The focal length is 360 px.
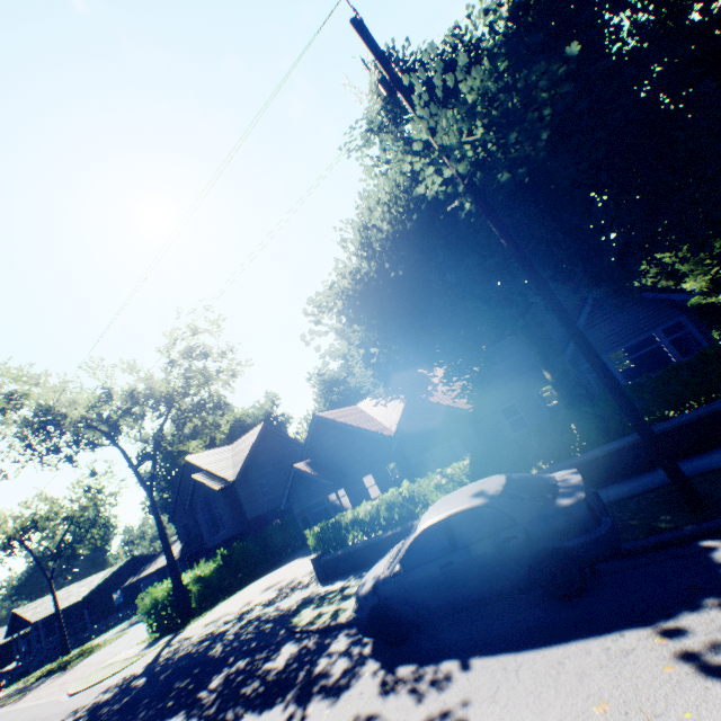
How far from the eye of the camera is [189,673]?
1032cm

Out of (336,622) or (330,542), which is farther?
(330,542)

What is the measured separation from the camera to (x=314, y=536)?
44.1 ft

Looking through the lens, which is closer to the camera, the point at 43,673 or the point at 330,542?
the point at 330,542

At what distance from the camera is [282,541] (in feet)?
86.9

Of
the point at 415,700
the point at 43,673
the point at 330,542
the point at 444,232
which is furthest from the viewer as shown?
the point at 43,673

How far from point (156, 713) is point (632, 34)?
18.6 meters

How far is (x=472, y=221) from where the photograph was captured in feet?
25.6

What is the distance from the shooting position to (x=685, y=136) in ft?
22.8

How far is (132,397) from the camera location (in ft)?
75.9

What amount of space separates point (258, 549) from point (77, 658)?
1775cm

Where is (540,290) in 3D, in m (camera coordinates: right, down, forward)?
(3.22, -1.26, 6.47)

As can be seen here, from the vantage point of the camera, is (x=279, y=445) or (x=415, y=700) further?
(x=279, y=445)

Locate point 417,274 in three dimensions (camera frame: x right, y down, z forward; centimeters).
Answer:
(150, -228, 952)

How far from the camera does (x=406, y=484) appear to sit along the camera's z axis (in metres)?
12.3

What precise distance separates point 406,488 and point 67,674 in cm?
2751

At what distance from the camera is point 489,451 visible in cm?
1079

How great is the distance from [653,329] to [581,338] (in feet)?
40.0

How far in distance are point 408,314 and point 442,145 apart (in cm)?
405

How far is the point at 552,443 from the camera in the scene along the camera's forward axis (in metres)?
9.30

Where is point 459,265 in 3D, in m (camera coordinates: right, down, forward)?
(2.92, -2.82, 10.66)

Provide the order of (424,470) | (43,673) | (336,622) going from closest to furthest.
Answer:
(336,622)
(424,470)
(43,673)

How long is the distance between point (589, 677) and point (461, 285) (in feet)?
28.6
